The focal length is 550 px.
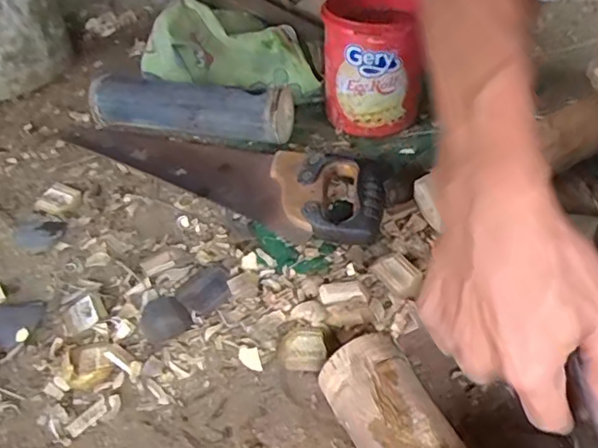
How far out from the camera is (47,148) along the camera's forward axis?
762 millimetres

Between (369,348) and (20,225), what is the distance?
0.439 m

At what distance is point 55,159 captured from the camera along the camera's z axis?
2.431 feet

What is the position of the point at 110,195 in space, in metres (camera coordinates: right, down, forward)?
(-0.233, -0.035, 0.678)

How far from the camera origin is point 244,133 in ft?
2.371

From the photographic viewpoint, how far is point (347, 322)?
51.4 centimetres

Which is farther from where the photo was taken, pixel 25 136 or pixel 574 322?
pixel 25 136

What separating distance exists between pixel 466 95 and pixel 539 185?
0.058m

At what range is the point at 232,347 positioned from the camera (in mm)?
501

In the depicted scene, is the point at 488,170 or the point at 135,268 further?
the point at 135,268

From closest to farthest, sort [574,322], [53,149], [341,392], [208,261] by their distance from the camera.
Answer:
[574,322], [341,392], [208,261], [53,149]

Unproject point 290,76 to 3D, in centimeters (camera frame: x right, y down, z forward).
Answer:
(-1.1, -20.6, 76.7)

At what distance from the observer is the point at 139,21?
1083 millimetres

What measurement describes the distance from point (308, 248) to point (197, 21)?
403 millimetres

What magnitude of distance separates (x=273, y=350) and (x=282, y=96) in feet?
1.165

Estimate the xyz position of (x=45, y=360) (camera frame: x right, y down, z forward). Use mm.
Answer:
(-235, 127, 510)

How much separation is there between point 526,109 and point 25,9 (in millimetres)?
791

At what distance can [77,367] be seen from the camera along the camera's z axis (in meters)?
0.488

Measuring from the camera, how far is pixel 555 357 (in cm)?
25.4

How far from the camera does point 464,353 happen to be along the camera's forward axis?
0.932ft

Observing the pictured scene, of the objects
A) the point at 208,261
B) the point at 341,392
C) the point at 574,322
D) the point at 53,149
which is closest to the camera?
the point at 574,322

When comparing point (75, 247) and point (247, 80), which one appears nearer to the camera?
point (75, 247)

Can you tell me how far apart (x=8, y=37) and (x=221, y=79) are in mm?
306
